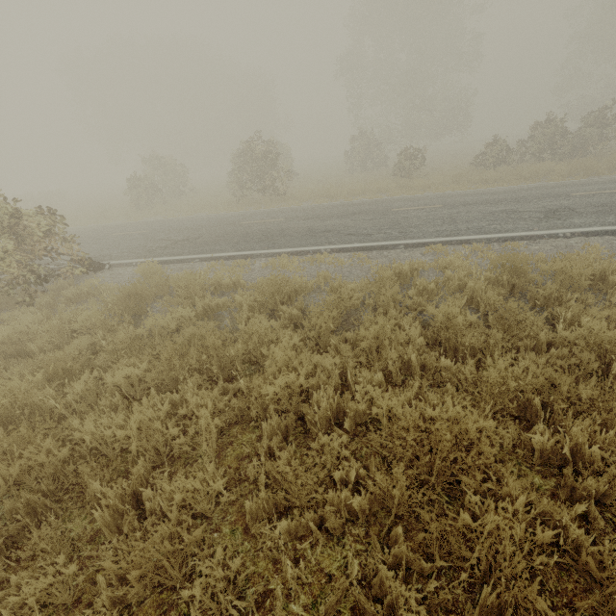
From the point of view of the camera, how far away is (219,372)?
14.4 feet

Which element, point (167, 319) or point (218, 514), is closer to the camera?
point (218, 514)

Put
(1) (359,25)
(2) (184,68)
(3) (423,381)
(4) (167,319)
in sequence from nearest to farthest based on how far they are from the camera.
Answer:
1. (3) (423,381)
2. (4) (167,319)
3. (1) (359,25)
4. (2) (184,68)

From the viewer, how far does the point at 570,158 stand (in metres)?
17.8

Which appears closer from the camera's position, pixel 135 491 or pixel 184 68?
pixel 135 491

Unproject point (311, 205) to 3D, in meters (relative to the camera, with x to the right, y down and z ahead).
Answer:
(0.16, -4.91, 14.76)

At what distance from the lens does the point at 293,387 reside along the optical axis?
3570 mm

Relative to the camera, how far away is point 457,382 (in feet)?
11.9

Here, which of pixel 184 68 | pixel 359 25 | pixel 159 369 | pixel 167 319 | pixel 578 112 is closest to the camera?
pixel 159 369

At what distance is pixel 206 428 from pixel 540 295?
525 cm

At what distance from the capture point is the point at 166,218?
17594 mm

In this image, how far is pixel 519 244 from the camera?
24.3 ft

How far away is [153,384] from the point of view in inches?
161

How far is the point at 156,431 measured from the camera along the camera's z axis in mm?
3207

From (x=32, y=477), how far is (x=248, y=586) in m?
2.33

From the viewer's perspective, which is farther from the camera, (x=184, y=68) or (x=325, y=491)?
(x=184, y=68)

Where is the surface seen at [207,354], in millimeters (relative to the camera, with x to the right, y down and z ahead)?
(-1458, 677, 4465)

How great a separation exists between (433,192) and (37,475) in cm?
1650
